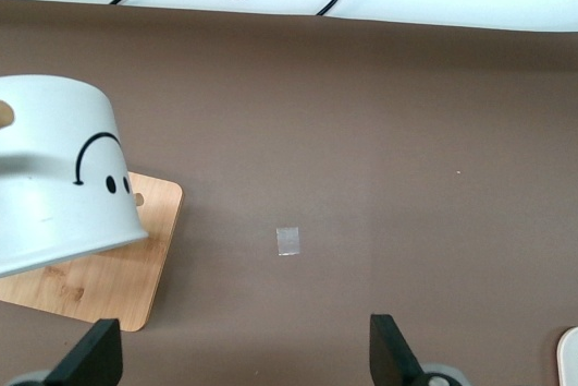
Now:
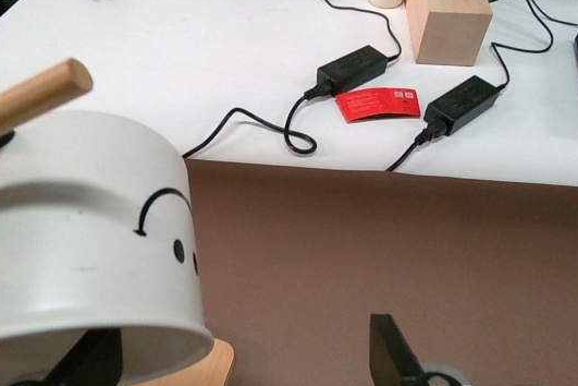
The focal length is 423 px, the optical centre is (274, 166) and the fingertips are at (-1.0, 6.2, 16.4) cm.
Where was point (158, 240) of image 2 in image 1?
[93, 183]
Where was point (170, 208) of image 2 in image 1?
[98, 152]
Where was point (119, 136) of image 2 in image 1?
[44, 102]
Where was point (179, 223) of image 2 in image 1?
[108, 161]
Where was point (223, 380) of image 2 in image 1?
[175, 211]
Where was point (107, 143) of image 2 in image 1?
[35, 111]
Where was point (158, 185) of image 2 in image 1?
[85, 137]
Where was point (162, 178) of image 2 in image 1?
[88, 128]
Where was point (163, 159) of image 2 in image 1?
[87, 110]
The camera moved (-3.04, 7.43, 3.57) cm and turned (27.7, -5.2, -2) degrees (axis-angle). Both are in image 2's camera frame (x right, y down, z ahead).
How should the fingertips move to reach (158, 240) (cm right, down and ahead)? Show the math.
Same point in image 1: (93, 183)
Lens distortion: small
With the camera's turn undone = (93, 183) rotated by (-27.7, 5.2, 2) degrees = (111, 398)
Parallax in y = 398 - 240 = 158 px
Pixels from centre = 398 - 166 = 232 px
Depth = (focal length * move down - pixels from centre * move ahead) / parallax = (423 * 7.43 - 232 * 3.57) / 158 = (3142.89 - 828.24) / 158 = 2314.65 / 158 = 14.6 cm
Right of the camera = (x - centre x) * depth / focal length = (158 - 274) * 14.6 / 423 = -4.0 cm
Down from the camera = (y - centre y) * depth / focal length = (240 - 166) * 14.6 / 423 = 2.6 cm
From the fingertips = (right, down, depth) - fingertips = (-4.0, 2.6, 14.6) - (-1.0, 6.2, 16.4) = (-3.0, -3.6, -1.8) cm
Between the fingers? no
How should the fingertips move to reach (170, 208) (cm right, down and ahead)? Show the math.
Same point in image 1: (98, 152)
Lens distortion: small
With the camera's turn undone = (98, 152) rotated by (-27.7, 5.2, 2) degrees = (123, 361)
Parallax in y = 361 - 208 = 153 px
Pixels from centre = 361 - 166 = 195 px
Depth = (focal length * move down - pixels from centre * move ahead) / parallax = (423 * 7.43 - 195 * 3.57) / 153 = (3142.89 - 696.15) / 153 = 2446.74 / 153 = 16.0 cm
Right of the camera = (x - centre x) * depth / focal length = (170 - 274) * 16.0 / 423 = -3.9 cm
Down from the camera = (y - centre y) * depth / focal length = (208 - 166) * 16.0 / 423 = 1.6 cm
From the fingertips = (right, down, depth) - fingertips = (-3.9, 1.6, 16.0) - (-1.0, 6.2, 16.4) = (-2.9, -4.6, -0.4) cm
Between the fingers? no
